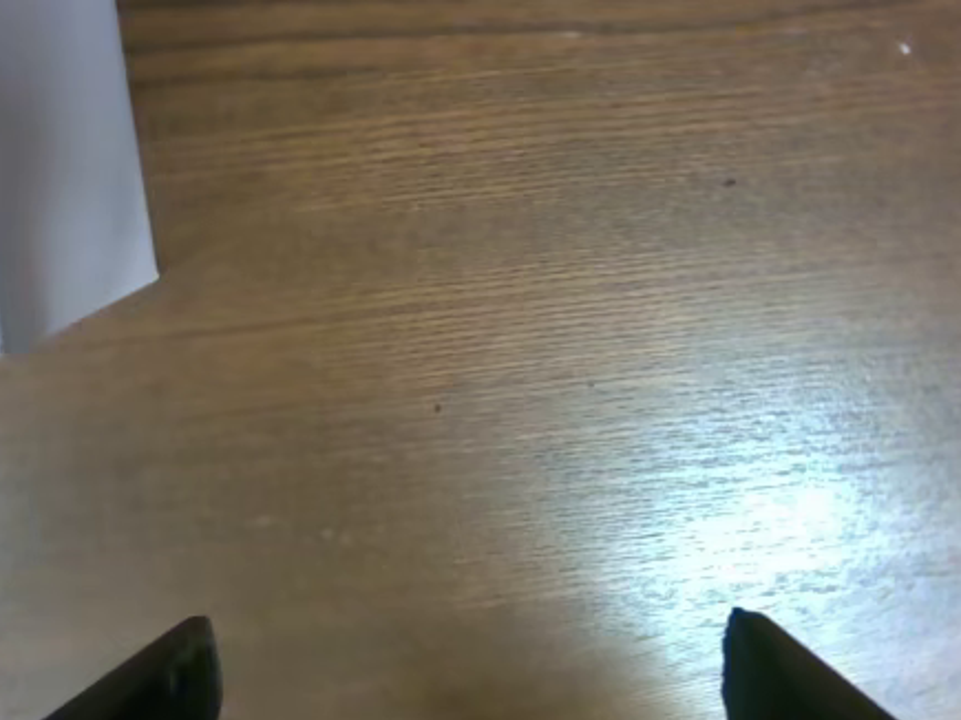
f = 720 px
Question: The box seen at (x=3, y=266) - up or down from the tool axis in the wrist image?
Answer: Up.

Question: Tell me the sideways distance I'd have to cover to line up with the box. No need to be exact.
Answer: 8 centimetres left.

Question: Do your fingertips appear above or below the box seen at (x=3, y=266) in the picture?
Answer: Below.

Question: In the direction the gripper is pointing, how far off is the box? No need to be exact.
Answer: About 5 centimetres.

